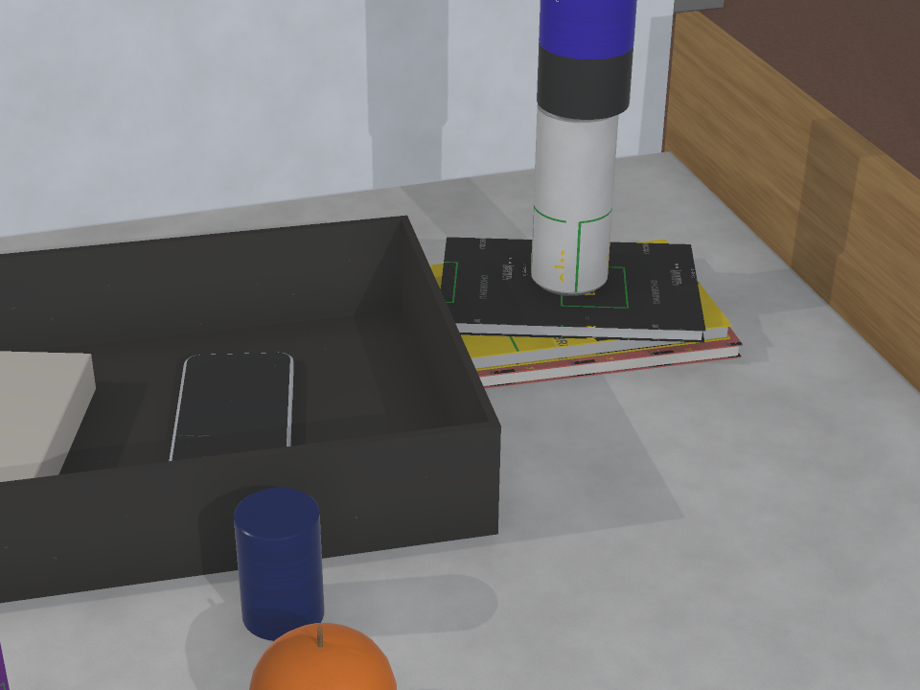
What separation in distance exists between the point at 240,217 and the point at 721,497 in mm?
487

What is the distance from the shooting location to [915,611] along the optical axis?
83.0cm

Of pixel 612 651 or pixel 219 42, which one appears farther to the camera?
pixel 219 42

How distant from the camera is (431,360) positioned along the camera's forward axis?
0.999 metres

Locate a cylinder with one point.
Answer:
[279, 562]

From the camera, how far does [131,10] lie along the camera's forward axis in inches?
46.78

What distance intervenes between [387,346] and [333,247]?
0.077m

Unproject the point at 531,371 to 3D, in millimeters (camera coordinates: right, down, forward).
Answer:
(47, 17, 1016)

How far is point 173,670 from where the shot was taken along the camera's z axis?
0.787 meters

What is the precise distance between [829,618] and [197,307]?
18.58 inches

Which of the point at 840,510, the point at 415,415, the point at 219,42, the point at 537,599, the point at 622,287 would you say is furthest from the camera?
the point at 219,42

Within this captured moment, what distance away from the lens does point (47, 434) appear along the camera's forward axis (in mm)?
909

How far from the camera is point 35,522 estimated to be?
2.649ft

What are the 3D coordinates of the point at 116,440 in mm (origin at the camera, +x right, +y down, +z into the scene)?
(-212, 59, 953)

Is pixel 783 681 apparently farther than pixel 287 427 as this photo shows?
No

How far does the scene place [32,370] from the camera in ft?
3.178

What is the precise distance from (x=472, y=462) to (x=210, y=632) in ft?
0.550

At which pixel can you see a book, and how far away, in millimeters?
[614, 310], 1037 millimeters

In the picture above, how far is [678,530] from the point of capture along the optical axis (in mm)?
888
